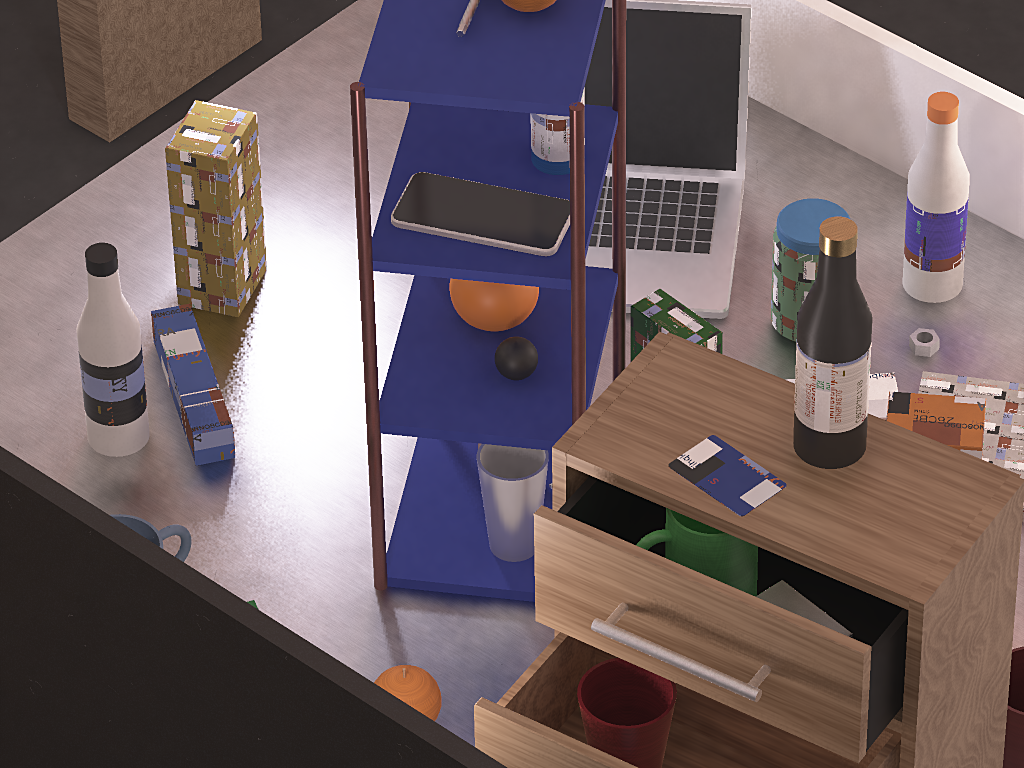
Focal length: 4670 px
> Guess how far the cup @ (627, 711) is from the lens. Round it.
395cm.
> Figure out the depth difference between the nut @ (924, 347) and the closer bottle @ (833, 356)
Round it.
83cm.
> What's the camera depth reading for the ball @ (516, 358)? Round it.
423cm.
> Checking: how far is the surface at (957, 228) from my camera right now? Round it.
458cm.
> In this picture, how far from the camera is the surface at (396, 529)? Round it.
439cm.
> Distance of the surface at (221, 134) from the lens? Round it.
453cm.
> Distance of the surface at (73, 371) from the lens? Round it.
458cm.
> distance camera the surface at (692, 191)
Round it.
475cm.
